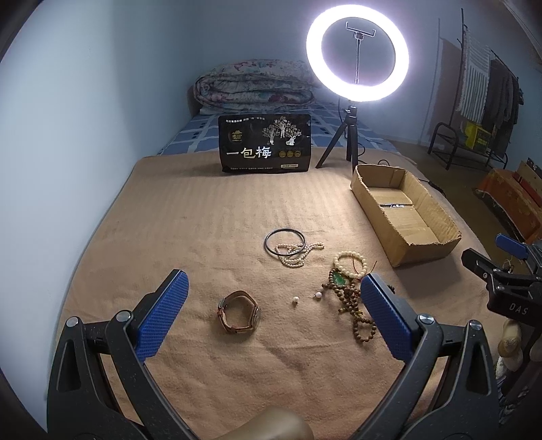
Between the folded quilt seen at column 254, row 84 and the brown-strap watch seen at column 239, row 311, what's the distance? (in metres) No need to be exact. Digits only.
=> 1.15
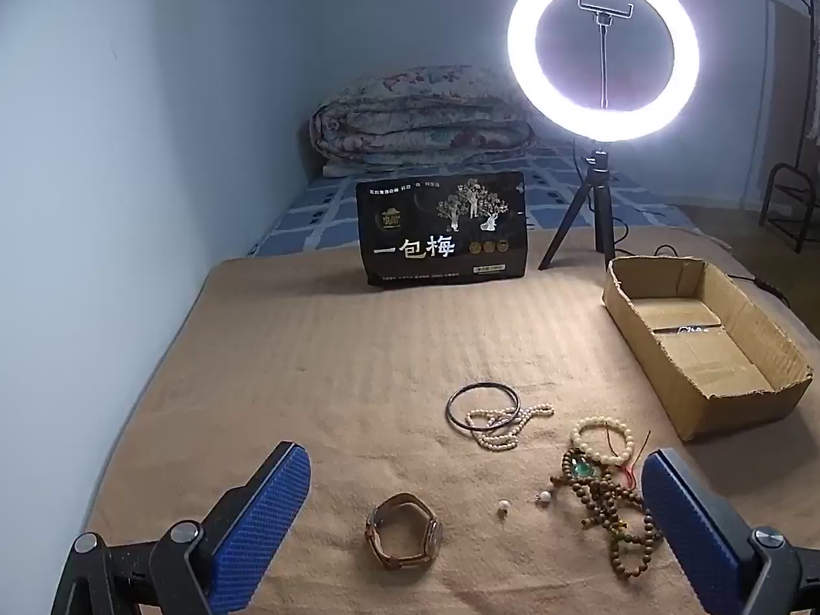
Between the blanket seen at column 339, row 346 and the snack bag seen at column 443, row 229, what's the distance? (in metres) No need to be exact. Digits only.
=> 0.22
